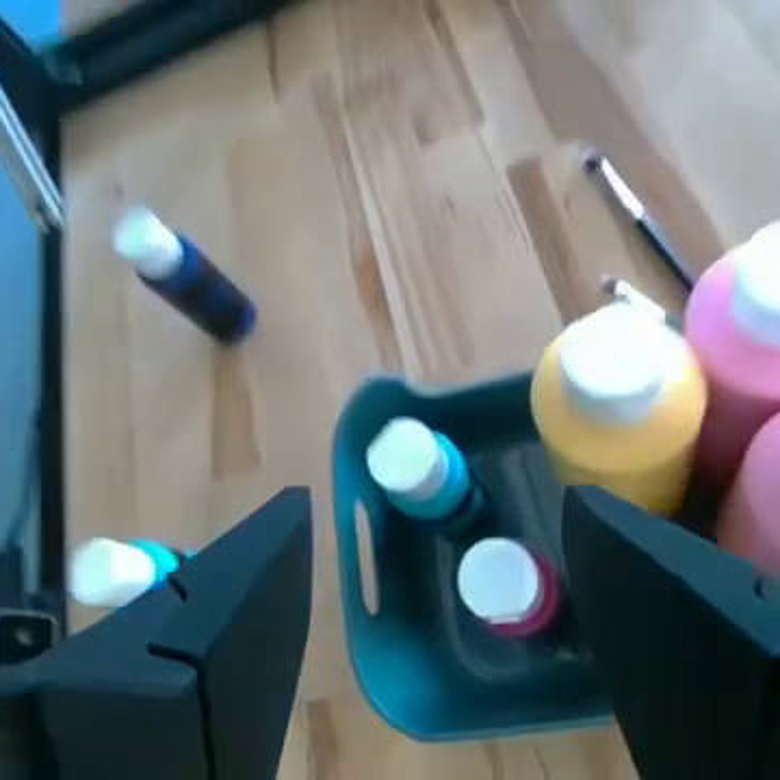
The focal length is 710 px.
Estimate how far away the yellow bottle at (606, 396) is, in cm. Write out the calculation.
Physical span ≈ 4.7 cm
Endpoints: (536, 374), (699, 427)
Span in pixels = √((699 − 536)² + (427 − 374)²) = 171 px
Depth = focal length × physical span ÷ span in pixels = 710 × 4.7 ÷ 171 = 19.5 cm
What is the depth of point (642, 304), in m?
0.35
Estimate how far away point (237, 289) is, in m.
0.42
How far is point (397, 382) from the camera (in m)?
0.31
